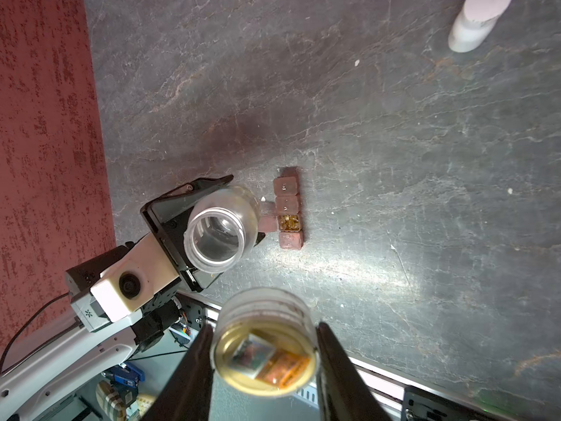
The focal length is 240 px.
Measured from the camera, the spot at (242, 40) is 391 millimetres away.
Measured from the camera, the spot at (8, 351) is 248 millimetres away.
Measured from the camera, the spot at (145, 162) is 552 millimetres away.
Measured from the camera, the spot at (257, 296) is 86 millimetres away.
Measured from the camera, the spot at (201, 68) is 435 millimetres away.
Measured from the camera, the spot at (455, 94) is 296 millimetres away.
